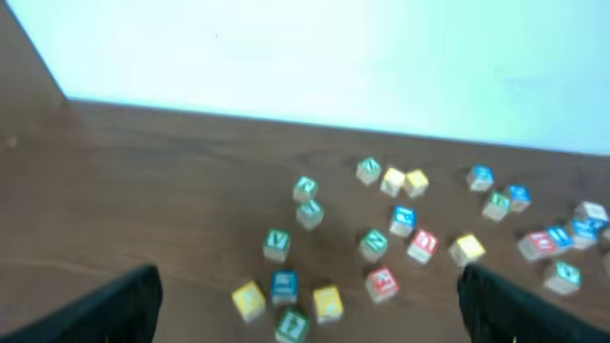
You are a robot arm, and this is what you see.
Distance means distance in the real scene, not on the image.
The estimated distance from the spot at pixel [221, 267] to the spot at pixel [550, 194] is 0.58 m.
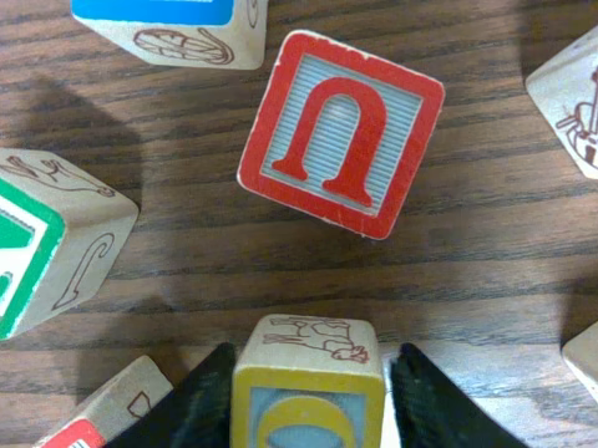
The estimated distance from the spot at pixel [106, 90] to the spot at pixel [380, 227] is 0.08 m.
